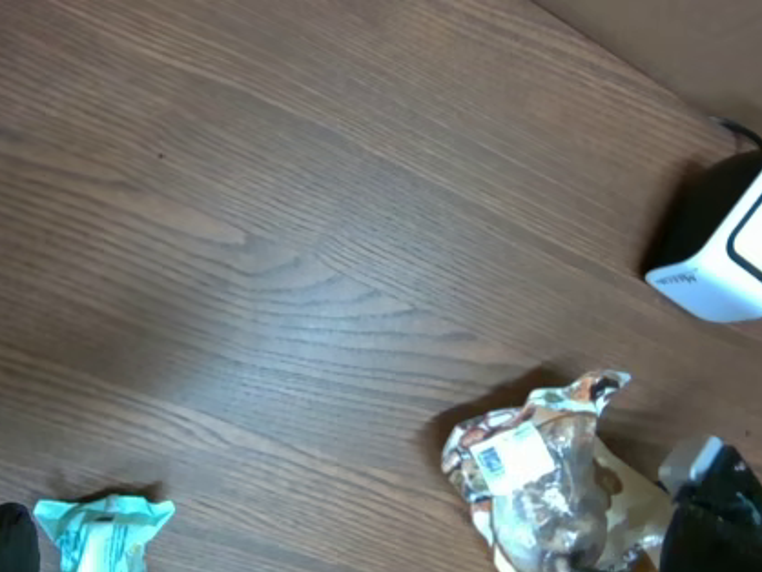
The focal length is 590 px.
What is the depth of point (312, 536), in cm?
41.9
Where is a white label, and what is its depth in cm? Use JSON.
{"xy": [513, 458], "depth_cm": 42.4}
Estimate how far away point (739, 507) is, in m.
0.369
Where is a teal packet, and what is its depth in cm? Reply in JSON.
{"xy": [101, 531], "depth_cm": 34.0}
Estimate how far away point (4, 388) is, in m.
0.358
